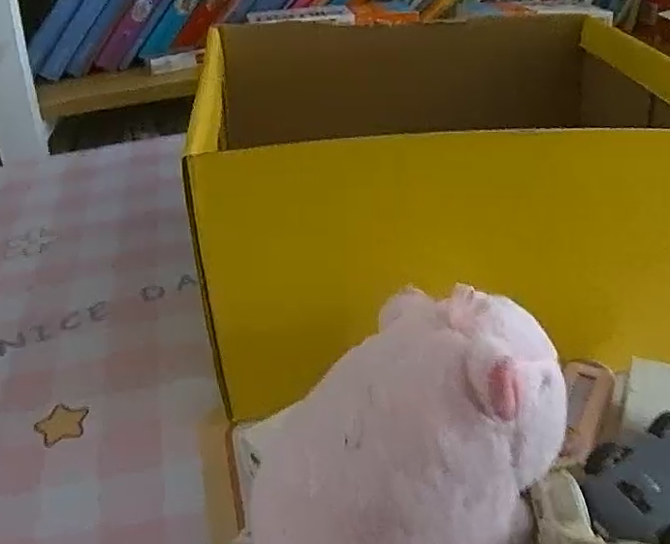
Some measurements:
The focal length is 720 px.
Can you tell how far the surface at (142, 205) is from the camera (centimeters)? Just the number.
47.6
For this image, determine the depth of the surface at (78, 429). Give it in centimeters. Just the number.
29.3
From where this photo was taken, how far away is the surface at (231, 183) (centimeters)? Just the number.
22.7
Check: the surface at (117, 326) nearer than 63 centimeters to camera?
Yep.
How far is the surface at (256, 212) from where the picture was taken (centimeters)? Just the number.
23.3
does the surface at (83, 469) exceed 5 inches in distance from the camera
Yep.
